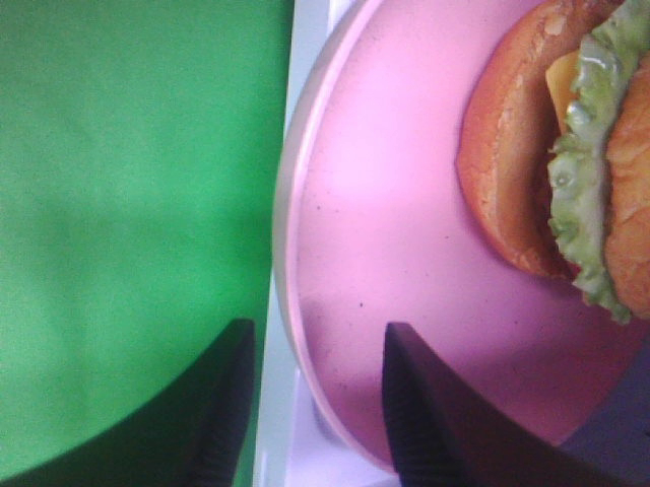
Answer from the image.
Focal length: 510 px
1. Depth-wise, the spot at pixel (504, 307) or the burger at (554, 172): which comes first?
the burger at (554, 172)
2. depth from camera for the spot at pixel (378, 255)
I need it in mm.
185 millimeters
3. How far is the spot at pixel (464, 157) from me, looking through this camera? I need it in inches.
7.7 inches
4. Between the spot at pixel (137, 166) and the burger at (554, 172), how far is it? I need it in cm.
14.7 centimeters
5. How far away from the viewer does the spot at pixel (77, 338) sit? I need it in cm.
19.2 centimeters
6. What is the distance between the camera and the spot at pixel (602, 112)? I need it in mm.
151 millimeters
